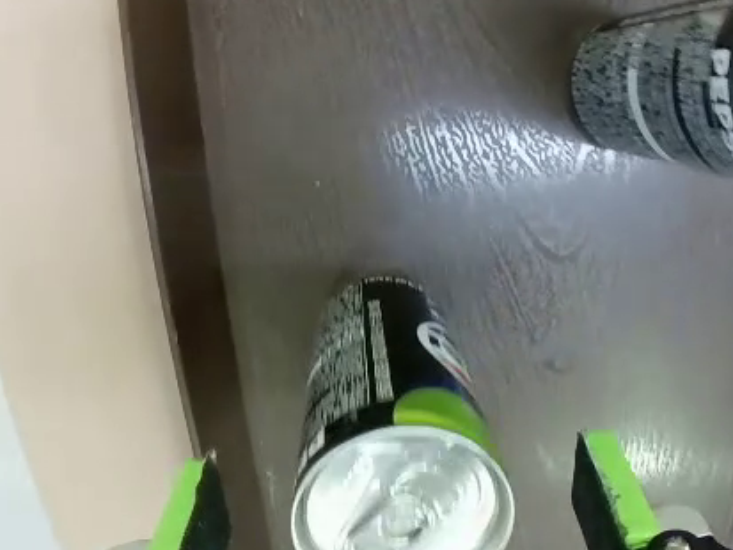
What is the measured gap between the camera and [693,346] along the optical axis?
10.54 inches

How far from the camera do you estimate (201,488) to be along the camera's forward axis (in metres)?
0.119

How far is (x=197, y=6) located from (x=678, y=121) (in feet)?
0.542

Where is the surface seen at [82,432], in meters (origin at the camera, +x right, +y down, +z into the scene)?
(-0.126, 0.069, 0.259)

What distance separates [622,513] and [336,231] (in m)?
0.161

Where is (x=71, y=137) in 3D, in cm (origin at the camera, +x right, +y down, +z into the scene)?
(-11.2, -5.3, 22.3)

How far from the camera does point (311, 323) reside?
25.0 cm

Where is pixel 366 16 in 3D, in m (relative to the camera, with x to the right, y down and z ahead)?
(0.000, -0.093, 0.219)

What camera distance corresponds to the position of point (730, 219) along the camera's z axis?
0.251m

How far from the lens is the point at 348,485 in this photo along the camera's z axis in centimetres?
13.8

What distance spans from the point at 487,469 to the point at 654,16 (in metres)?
0.140

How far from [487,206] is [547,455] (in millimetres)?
119

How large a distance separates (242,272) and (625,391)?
0.576 feet

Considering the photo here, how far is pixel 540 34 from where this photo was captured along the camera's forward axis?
0.224 metres

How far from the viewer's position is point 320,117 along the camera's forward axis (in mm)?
228

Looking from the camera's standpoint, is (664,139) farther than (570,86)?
No

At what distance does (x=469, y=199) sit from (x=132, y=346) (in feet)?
0.482

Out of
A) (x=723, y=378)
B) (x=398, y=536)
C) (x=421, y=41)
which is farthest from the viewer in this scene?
(x=723, y=378)

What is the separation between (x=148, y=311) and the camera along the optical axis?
245 mm

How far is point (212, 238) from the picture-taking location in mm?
236

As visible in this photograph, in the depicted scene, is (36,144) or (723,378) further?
(723,378)

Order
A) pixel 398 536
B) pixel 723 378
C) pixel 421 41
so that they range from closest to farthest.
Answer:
pixel 398 536, pixel 421 41, pixel 723 378

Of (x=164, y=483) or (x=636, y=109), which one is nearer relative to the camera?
(x=636, y=109)
